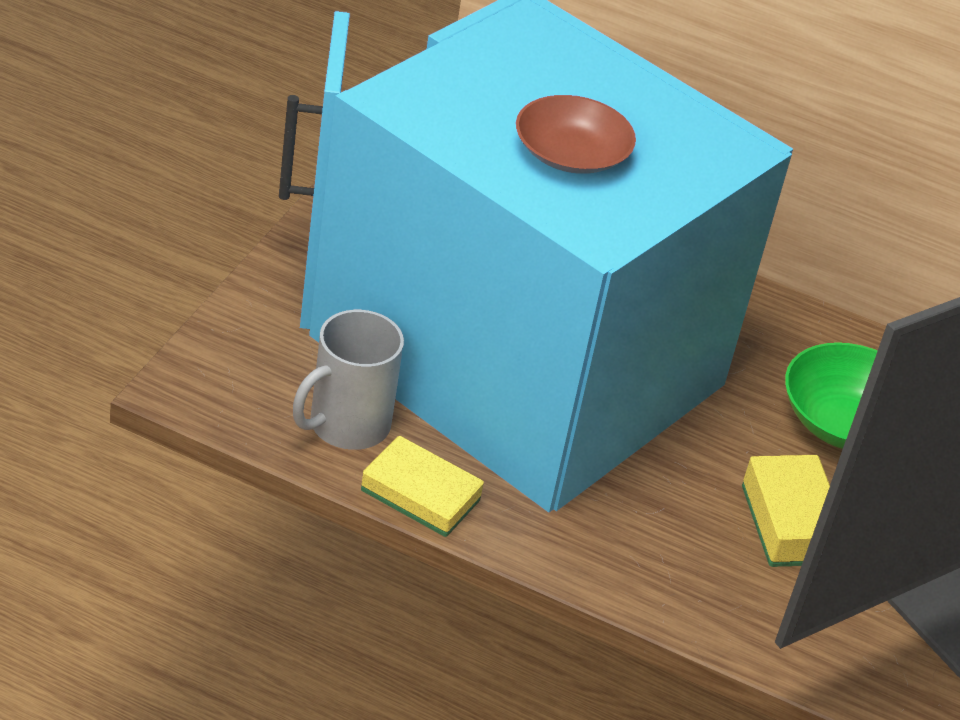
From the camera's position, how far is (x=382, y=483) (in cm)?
192.0

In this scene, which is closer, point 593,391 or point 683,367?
point 593,391

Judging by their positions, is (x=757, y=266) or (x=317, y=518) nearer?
(x=757, y=266)

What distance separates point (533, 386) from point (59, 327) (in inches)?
48.85

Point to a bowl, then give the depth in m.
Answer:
(575, 133), 1.894 m

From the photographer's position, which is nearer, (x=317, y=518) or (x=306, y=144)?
(x=317, y=518)

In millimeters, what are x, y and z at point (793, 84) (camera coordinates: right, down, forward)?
(352, -309, 2397)

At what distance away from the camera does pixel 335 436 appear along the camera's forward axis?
1.972 meters

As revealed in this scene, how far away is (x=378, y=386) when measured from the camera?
193.2 cm

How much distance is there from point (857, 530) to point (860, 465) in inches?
3.53

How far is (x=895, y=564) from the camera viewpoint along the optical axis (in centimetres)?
178.8

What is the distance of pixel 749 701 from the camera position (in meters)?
1.850

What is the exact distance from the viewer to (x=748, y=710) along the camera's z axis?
262.1cm

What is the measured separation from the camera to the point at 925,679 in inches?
73.54

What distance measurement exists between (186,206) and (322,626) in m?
0.825

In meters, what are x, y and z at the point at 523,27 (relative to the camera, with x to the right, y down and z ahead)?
(0.041, -0.314, 2.014)

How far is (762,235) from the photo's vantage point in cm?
197.5

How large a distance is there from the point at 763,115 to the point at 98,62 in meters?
1.369
